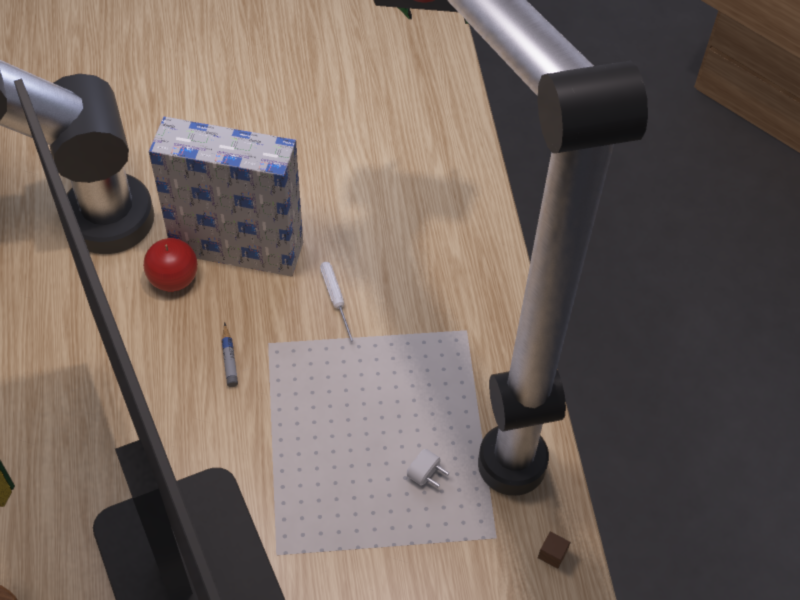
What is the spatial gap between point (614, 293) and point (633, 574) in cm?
61.2

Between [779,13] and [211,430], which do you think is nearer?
[211,430]

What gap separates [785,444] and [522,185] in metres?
0.789

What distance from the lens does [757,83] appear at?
2.741m

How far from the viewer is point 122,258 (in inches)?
63.64

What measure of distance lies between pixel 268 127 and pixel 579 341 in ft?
3.248

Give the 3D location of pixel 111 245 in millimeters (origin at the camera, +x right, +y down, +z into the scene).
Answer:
(-373, -71, 1601)

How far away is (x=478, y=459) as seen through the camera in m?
1.450

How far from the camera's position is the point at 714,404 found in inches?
95.65

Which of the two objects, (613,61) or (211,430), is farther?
(613,61)

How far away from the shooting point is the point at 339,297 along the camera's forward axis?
1573mm

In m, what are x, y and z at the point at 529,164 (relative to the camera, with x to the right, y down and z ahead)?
(0.289, -0.302, 2.759)

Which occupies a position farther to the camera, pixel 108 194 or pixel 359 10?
pixel 359 10

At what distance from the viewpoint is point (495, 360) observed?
154.3 centimetres

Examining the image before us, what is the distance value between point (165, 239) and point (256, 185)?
17.4 centimetres

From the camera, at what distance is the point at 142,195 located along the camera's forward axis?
1631 millimetres

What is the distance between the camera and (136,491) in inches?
44.50

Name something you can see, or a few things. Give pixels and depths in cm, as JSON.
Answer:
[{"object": "marker", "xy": [229, 358], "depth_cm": 152.0}, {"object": "screwdriver", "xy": [334, 291], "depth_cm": 157.7}]
